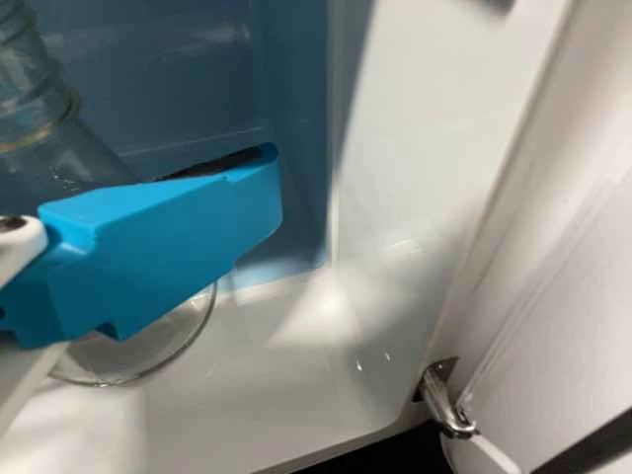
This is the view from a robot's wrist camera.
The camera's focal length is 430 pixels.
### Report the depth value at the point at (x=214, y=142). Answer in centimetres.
About 29.5 centimetres

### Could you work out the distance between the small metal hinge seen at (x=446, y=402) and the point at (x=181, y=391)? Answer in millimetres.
About 111 millimetres

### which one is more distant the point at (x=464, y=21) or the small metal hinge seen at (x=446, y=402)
The small metal hinge seen at (x=446, y=402)

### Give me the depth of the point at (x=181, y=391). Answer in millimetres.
About 189 millimetres

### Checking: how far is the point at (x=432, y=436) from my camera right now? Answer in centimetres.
About 20.1 centimetres

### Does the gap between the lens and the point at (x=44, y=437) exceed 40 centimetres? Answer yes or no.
No

